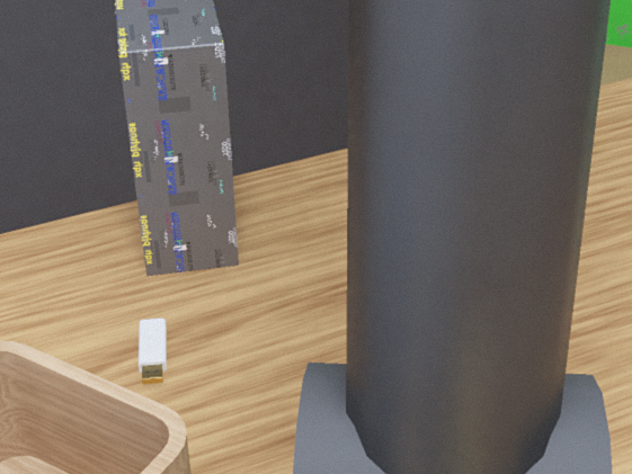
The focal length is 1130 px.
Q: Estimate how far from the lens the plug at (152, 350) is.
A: In this image, the depth of the plug at (152, 350) is roughly 67.7cm.
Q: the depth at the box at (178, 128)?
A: The box at (178, 128) lies at roughly 69.2cm from the camera.
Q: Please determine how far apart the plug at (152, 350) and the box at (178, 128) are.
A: The real-world distance between the plug at (152, 350) and the box at (178, 128) is approximately 13.5cm.
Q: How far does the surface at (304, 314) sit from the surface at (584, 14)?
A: The estimated distance from the surface at (304, 314) to the surface at (584, 14) is 43.2cm.
